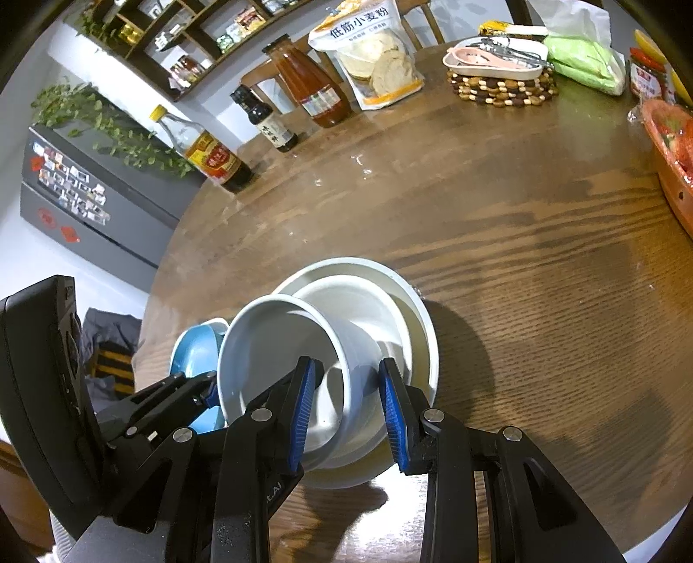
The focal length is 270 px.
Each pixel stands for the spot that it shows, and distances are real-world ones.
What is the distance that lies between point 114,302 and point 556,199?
2215mm

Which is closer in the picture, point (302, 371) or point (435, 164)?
point (302, 371)

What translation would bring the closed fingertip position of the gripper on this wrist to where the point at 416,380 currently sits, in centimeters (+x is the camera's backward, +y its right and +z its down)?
(0.0, 3.6, 0.7)

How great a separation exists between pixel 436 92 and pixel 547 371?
0.38 metres

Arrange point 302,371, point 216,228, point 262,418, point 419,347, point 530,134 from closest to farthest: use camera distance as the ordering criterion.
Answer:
point 262,418 < point 302,371 < point 419,347 < point 530,134 < point 216,228

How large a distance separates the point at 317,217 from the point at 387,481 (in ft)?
0.88

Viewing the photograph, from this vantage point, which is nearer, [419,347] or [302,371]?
[302,371]

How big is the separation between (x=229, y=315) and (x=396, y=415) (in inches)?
11.04

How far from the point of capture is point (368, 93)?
312mm

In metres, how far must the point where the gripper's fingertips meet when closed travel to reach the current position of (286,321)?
0.04

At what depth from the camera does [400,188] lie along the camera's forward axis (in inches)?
9.78

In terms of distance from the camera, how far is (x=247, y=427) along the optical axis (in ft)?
0.23

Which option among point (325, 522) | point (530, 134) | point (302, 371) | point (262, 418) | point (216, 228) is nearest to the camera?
point (262, 418)

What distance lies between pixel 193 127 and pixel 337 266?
1.343ft

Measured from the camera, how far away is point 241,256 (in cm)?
35.0

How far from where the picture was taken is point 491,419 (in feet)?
0.44

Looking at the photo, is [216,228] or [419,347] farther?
[216,228]

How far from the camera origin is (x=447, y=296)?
7.22 inches

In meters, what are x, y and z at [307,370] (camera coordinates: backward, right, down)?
(-0.108, -0.015, 0.031)

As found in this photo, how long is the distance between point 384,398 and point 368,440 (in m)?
0.03

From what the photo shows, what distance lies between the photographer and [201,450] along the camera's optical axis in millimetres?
64

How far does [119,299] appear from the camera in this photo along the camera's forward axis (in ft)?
4.72

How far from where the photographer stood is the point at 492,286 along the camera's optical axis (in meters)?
0.17

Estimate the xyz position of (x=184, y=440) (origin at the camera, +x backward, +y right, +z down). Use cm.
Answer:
(-6.1, -4.8, 4.3)

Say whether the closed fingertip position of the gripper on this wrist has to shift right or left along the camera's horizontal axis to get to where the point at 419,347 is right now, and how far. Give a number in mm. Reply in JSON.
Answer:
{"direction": "right", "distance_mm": 37}

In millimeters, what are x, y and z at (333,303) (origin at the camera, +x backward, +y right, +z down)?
(-173, -7, 5)

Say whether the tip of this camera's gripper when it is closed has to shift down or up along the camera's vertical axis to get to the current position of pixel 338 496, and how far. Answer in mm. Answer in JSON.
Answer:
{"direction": "down", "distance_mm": 115}
